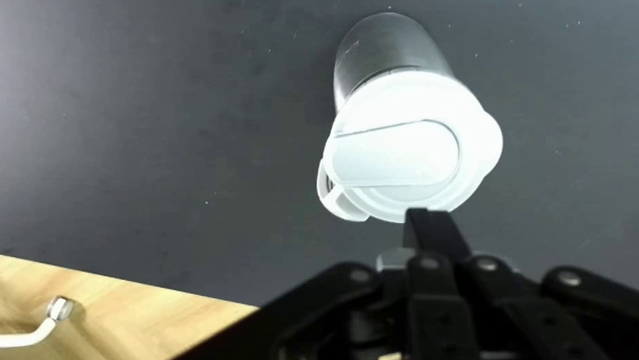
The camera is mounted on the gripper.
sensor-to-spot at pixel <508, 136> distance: 20.0 inches
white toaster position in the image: not in view
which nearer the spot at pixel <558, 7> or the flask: the flask
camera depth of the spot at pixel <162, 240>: 23.0 inches
